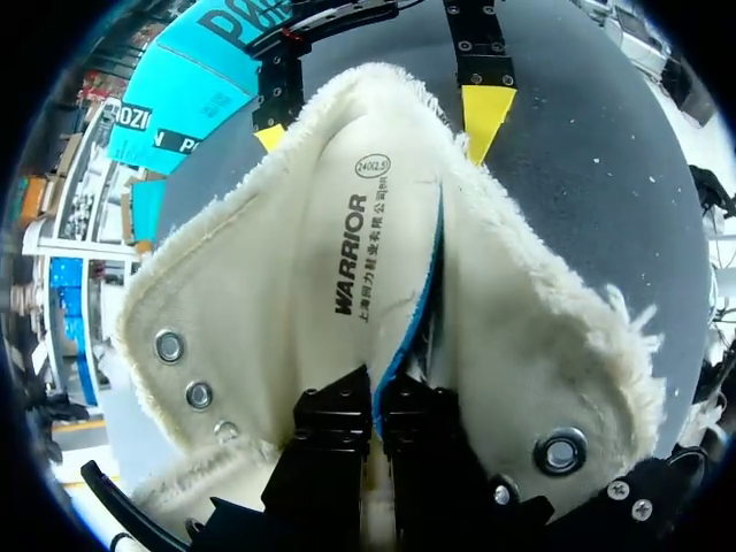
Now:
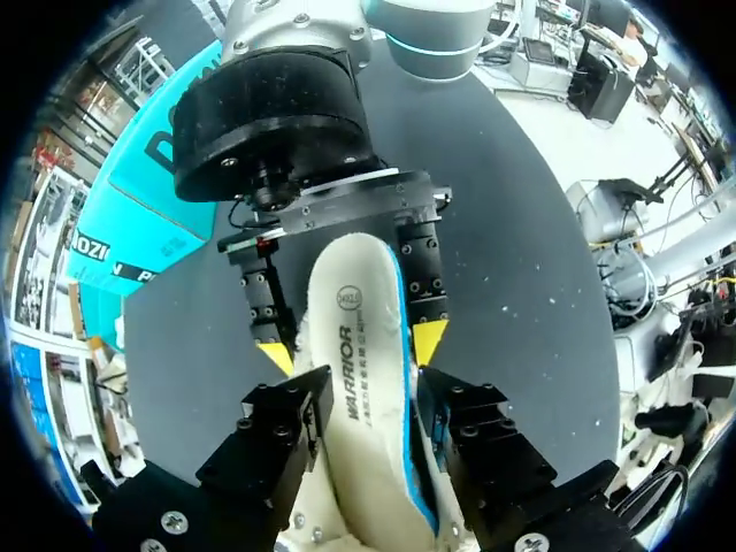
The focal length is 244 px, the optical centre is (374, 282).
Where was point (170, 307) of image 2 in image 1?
[204, 164]
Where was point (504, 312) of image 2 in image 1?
[595, 163]
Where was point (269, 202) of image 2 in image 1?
moved
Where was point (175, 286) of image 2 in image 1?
[213, 144]
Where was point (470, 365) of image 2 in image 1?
[553, 215]
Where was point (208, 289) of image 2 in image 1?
[243, 134]
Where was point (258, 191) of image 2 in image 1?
moved
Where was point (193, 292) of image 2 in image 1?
[228, 142]
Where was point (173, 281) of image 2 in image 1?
[212, 140]
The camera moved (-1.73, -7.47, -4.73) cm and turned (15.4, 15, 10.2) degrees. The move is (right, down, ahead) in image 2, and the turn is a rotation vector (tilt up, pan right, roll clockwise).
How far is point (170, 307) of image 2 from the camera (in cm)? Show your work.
Same point in image 1: (204, 164)
Lens distortion: too large to triangulate
Depth ≈ 21.8 cm
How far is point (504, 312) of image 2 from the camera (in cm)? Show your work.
Same point in image 1: (595, 163)
Lens distortion: too large to triangulate
Depth ≈ 16.2 cm
